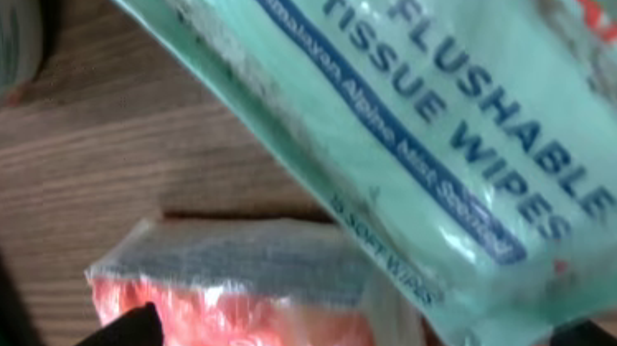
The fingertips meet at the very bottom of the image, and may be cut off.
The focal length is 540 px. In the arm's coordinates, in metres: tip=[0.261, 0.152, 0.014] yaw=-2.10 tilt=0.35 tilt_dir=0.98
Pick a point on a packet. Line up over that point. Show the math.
Packet: pixel (551, 79)
Spot straight below the gripper: (358, 324)
Offset right in the picture ≈ 0.026 m
Offset up in the picture ≈ 0.052 m
Picture right, in the arm's axes = (cos(yaw), sin(yaw)) = (cos(-2.10), sin(-2.10)) = (-0.505, -0.863)
Picture up, in the arm's axes = (-sin(yaw), cos(yaw)) = (0.863, -0.505)
Move = offset right × picture right + offset up × picture up = 0.026 × (-0.505, -0.863) + 0.052 × (0.863, -0.505) = (0.032, -0.049) m
Target = tip + move = (0.261, 0.152) + (0.032, -0.049) = (0.293, 0.103) m
Length of the move = √(0.032² + (-0.049)²) = 0.059 m
Lined up to begin with (within 0.02 m)? 0.059 ≥ 0.02, so no
